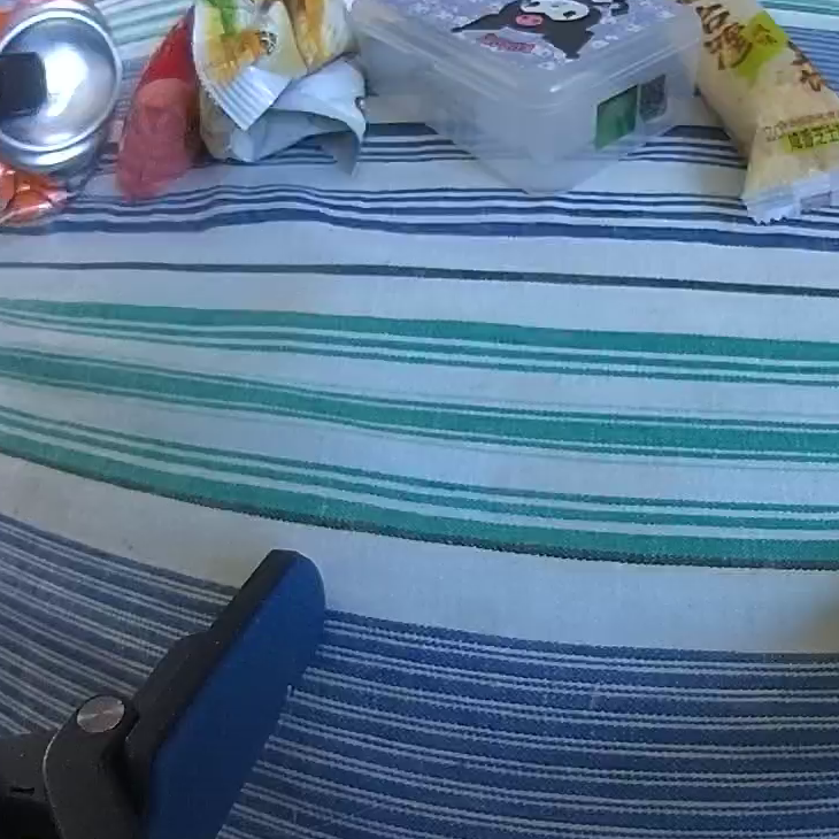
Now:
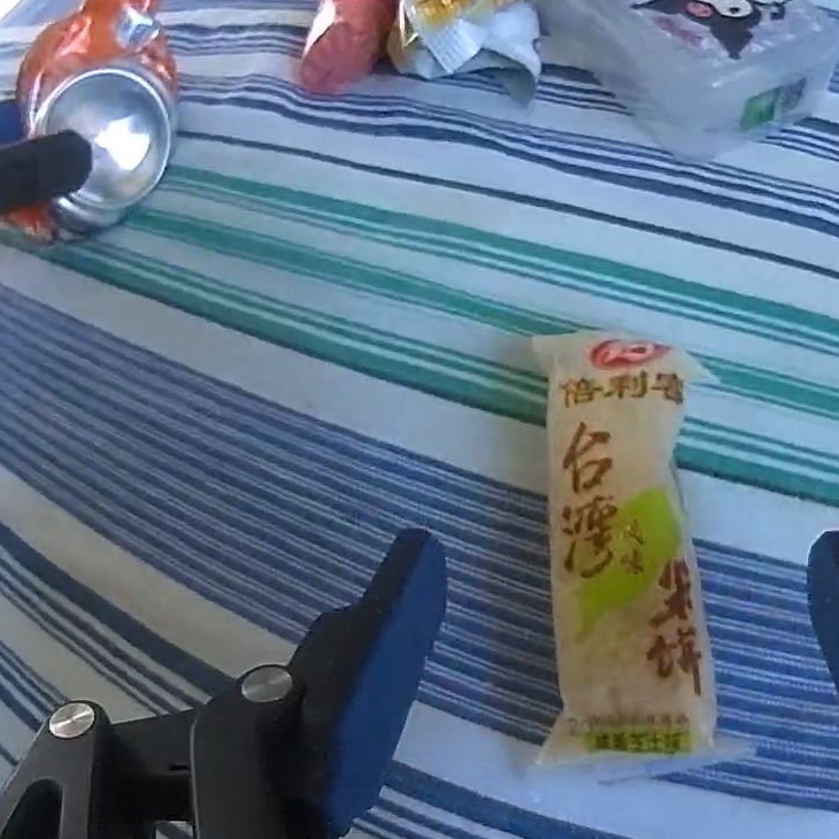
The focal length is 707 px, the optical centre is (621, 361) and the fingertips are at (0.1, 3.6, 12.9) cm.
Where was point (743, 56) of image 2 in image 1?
[582, 55]
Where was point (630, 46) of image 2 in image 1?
[459, 79]
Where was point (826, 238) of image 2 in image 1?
[724, 249]
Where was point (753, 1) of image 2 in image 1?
[590, 3]
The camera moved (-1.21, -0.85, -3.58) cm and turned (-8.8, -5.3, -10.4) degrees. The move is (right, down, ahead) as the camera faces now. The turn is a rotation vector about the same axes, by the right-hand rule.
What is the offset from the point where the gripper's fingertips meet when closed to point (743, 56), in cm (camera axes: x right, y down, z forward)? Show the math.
Same point in image 1: (582, 55)
Lens distortion: significant, but it mostly cancels in the depth
Without the rotation = (582, 55) rotated by (8.8, 5.3, 10.4) degrees = (718, -81)
Disparity in y = -81 − 56 = -137 px
Pixels from centre = -81 − 361 = -442 px
Depth = (focal length × move down − pixels from centre × move ahead) / disparity = (707 × (-0.85) − (-442) × (-3.58)) / (-137) = (-600.95 − 1582.36) / (-137) = -2183.31 / (-137) = 15.9 cm
Right of the camera ≈ 3.0 cm
Down from the camera ≈ -7.4 cm
From the fingertips = (right, down, depth) − fingertips = (3.0, -7.4, 15.9) − (0.1, 3.6, 12.9) = (2.9, -11.0, 3.0) cm
Between the fingers? no
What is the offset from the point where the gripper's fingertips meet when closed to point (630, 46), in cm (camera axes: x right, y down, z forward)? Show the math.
Same point in image 1: (459, 79)
Lens distortion: significant, but it mostly cancels in the depth
Without the rotation = (459, 79) rotated by (8.8, 5.3, 10.4) degrees = (583, -72)
Disparity in y = -72 − 46 = -118 px
Pixels from centre = -72 − 361 = -433 px
Depth = (focal length × move down − pixels from centre × move ahead) / disparity = (707 × (-0.85) − (-433) × (-3.58)) / (-118) = (-600.95 − 1550.14) / (-118) = -2151.09 / (-118) = 18.2 cm
Right of the camera ≈ 0.2 cm
Down from the camera ≈ -8.7 cm
From the fingertips = (right, down, depth) − fingertips = (0.2, -8.7, 18.2) − (0.1, 3.6, 12.9) = (0.1, -12.3, 5.3) cm
Between the fingers? no
